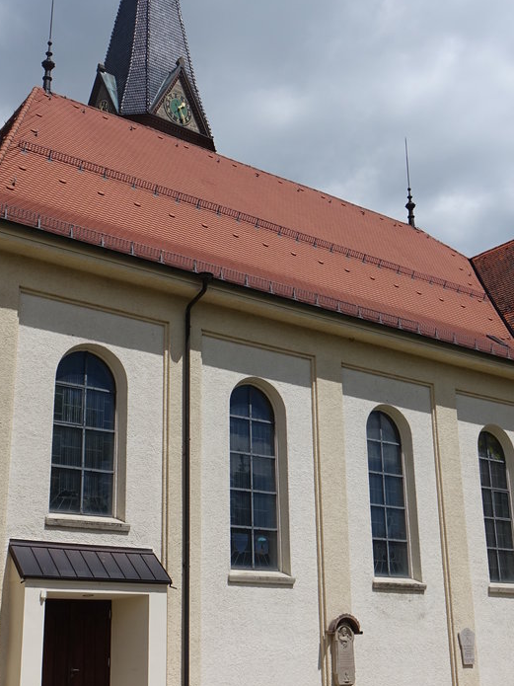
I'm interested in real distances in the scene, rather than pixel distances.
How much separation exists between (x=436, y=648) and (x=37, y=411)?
9364 mm

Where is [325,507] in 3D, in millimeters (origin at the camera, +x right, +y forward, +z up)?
(1259, 16980, -3058)

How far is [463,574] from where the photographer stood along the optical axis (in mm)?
18895

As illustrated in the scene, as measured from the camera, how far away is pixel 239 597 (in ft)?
50.4

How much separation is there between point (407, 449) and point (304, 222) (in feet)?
20.7

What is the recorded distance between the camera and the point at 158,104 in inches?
1101

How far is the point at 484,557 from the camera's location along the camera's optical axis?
19.5 m

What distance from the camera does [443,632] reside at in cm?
1819

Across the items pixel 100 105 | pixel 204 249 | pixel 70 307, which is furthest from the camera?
pixel 100 105

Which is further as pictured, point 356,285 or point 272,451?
point 356,285

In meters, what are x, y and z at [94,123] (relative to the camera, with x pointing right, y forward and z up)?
(-3.63, 20.39, 4.88)

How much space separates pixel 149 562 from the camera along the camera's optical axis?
46.9ft

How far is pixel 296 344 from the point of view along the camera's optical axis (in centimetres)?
1779

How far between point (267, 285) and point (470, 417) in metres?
6.23

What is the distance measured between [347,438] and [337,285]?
3604mm

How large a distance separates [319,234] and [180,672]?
1140 centimetres

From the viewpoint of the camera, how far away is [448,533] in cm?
1896

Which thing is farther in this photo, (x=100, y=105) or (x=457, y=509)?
(x=100, y=105)

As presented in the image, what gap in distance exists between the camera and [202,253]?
1765cm

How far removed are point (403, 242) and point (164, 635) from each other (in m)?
14.4

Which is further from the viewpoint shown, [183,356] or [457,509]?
[457,509]

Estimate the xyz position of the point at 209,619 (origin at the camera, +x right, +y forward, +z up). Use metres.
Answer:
(-0.78, 14.88, -4.54)

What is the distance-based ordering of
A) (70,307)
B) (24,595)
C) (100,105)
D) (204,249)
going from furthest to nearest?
(100,105)
(204,249)
(70,307)
(24,595)
